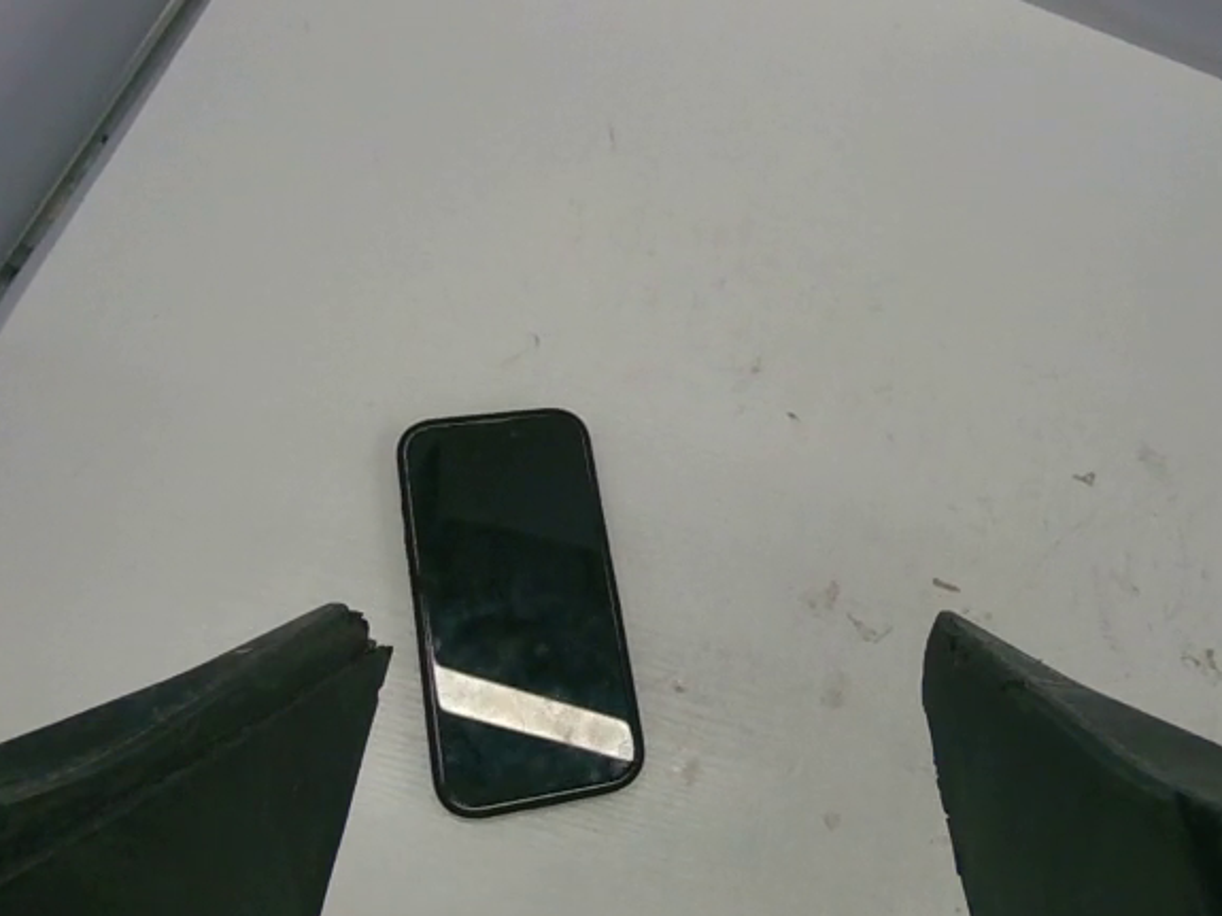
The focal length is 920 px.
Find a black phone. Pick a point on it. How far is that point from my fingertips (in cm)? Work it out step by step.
Where the fingertips would meet: at (641, 626), depth ≈ 14.9 cm
Black phone: at (536, 742), depth ≈ 33.0 cm
Forward = object depth - fingertip depth = 33.0 - 14.9 = 18.1 cm
Right of the fingertips ≈ -4.4 cm
Down from the fingertips ≈ 6.2 cm
Total distance = sqrt(forward^2 + right^2 + down^2) = sqrt(18.1^2 + (-4.4)^2 + 6.2^2) = 19.6 cm
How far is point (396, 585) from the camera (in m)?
0.35
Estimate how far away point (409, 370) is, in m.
0.38
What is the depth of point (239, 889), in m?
0.10
